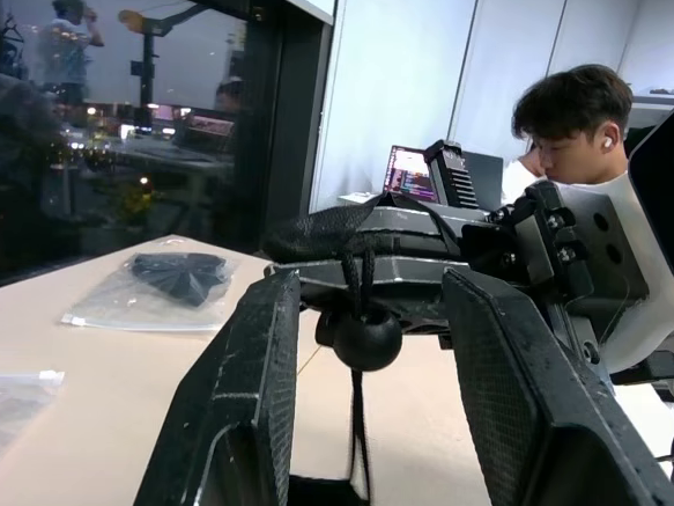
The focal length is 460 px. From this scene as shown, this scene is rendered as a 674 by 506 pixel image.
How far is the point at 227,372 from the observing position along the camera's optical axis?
66 millimetres

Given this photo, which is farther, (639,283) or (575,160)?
(575,160)

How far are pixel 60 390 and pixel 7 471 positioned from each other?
0.295 feet

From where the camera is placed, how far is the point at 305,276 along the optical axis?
0.341 ft

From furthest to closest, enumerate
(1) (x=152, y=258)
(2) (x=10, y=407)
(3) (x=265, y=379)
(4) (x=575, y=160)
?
1. (4) (x=575, y=160)
2. (1) (x=152, y=258)
3. (2) (x=10, y=407)
4. (3) (x=265, y=379)

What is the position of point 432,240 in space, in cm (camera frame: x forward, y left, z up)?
(12.9, -2.7, 0.4)

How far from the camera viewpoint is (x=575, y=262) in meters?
0.12

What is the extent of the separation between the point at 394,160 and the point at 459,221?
4.977 ft

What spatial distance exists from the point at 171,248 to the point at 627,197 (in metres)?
0.70

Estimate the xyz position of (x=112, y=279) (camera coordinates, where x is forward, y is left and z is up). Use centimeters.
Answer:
(60.0, 29.6, -3.5)

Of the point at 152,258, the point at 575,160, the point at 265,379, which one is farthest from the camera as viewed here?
the point at 575,160

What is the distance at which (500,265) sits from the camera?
14.0 cm

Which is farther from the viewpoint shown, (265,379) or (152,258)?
(152,258)

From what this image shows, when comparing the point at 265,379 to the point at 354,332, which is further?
the point at 354,332

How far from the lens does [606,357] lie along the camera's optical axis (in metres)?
0.14

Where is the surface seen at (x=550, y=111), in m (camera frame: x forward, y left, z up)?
(0.892, -0.417, 0.276)

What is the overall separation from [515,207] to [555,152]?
0.87m

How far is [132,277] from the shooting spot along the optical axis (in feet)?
2.02

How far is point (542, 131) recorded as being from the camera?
904 millimetres

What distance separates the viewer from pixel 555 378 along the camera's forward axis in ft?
0.21

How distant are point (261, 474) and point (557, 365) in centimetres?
4.4

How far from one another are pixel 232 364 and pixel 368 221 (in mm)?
56

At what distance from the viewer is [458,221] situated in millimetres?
137
